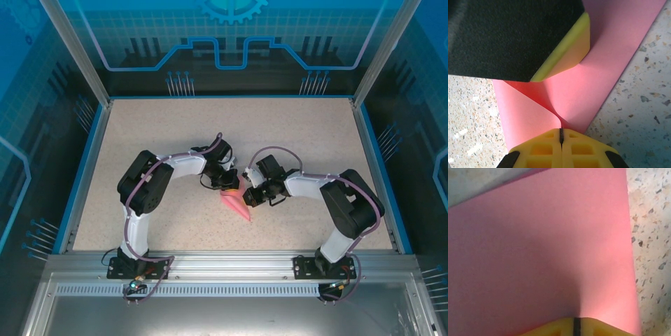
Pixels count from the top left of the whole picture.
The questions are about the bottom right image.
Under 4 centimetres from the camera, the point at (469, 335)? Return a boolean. false
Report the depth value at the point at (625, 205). The estimated depth of the point at (625, 205) from the camera is 8.2 centimetres.
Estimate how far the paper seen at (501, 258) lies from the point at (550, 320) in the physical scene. A straight line from the point at (550, 320) to the paper seen at (501, 258) would be 2.9 centimetres long.
